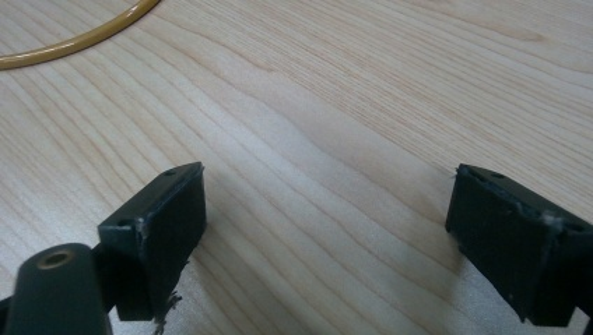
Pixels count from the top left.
Q: How far is the spot at pixel (x=404, y=313) from where the picture was taken?
A: 9.5 cm.
Q: How far is the spot at pixel (x=418, y=222) from where the picture was taken?
A: 10.8 cm.
Q: How far is the hat stand at pixel (x=76, y=42) from where the picture was taken?
A: 14.8 cm.
Q: How far is the spot at pixel (x=272, y=55) from where the picture was taken?
A: 14.8 cm.
Q: How far is the spot at pixel (x=452, y=143) from where the picture was taken?
A: 12.2 cm.
Q: How far is the spot at pixel (x=288, y=94) from where the picture was taken?
A: 13.7 cm.
Q: depth of the spot at pixel (x=526, y=53)
A: 14.3 cm.
Q: How far apart are the spot at pixel (x=272, y=55) and the hat stand at pixel (x=76, y=42) in real space, point to point?
A: 9.6 cm.
